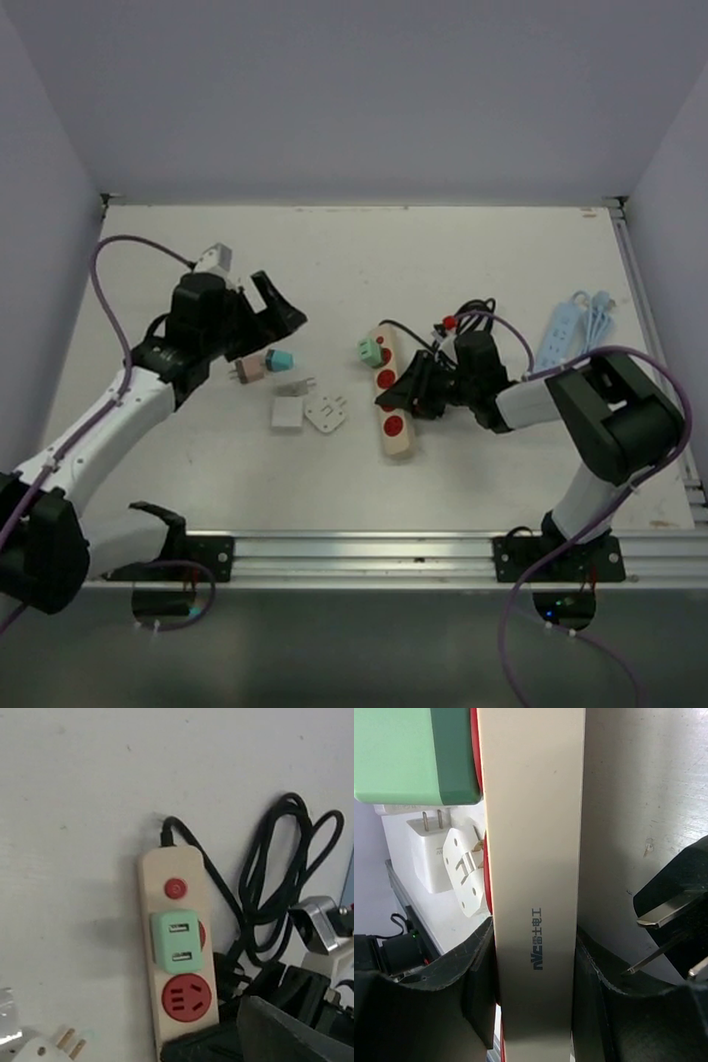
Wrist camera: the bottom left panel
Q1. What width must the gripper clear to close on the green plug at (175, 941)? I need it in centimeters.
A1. 3.0 cm

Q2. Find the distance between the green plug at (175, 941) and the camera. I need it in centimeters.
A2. 29.5 cm

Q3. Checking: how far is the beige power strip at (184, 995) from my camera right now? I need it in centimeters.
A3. 34.2 cm

